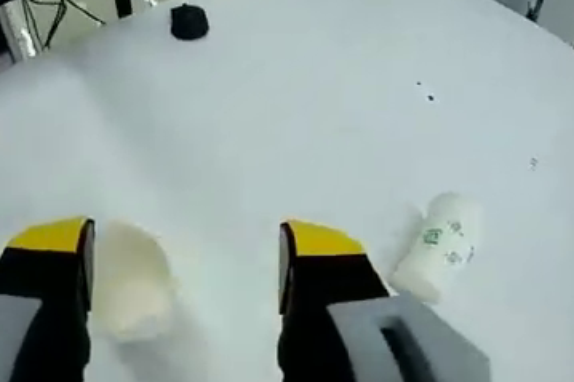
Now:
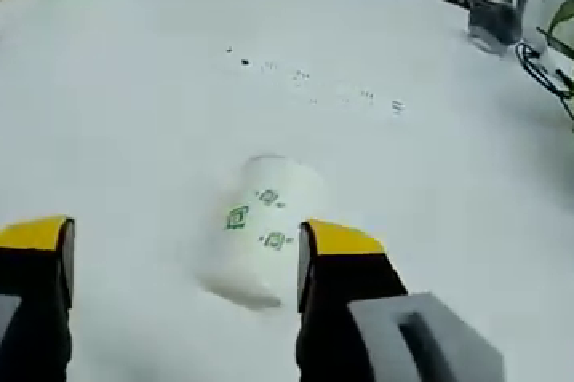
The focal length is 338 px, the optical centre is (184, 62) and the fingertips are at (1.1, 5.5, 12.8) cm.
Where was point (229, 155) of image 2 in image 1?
[419, 184]
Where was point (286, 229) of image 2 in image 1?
[460, 251]
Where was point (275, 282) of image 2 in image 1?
[448, 289]
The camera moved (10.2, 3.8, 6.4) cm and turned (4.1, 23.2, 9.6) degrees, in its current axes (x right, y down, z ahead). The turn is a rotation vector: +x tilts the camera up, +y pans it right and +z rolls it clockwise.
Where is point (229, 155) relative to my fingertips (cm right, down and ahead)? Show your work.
Same point in image 1: (419, 184)
Lens distortion: too large to triangulate
Depth by eye ≈ 29.4 cm
Right of the camera ≈ 4.1 cm
Down from the camera ≈ 8.4 cm
From the fingertips = (right, down, depth) - fingertips = (4.1, 8.4, 29.4) - (1.1, 5.5, 12.8) = (3.0, 2.9, 16.6) cm
Would closing now pinch that exact spot? no
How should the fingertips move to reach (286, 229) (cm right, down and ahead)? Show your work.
Same point in image 1: (460, 251)
Lens distortion: too large to triangulate
Depth by eye ≈ 18.8 cm
Right of the camera ≈ 6.5 cm
Down from the camera ≈ 10.6 cm
From the fingertips = (right, down, depth) - fingertips = (6.5, 10.6, 18.8) - (1.1, 5.5, 12.8) = (5.4, 5.1, 6.0) cm
Would closing now pinch that exact spot? no
